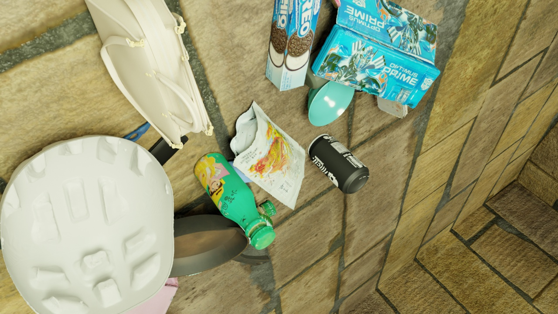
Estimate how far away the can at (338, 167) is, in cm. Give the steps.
Edge pixels: (314, 139), (362, 187)
True span: about 16.1 cm
Span in pixels = sqrt((362 - 314)^2 + (187 - 139)^2) = 68 px
Focal length: about 400 px
Distance from the camera = focal length * true span / span in pixels = 400 * 16.1 / 68 = 94.7 cm
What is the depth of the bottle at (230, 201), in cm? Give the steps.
Edge pixels: (198, 159), (274, 237)
True span: about 20.0 cm
Span in pixels = sqrt((274 - 198)^2 + (237 - 159)^2) = 109 px
Distance from the camera = focal length * true span / span in pixels = 400 * 20.0 / 109 = 73.4 cm
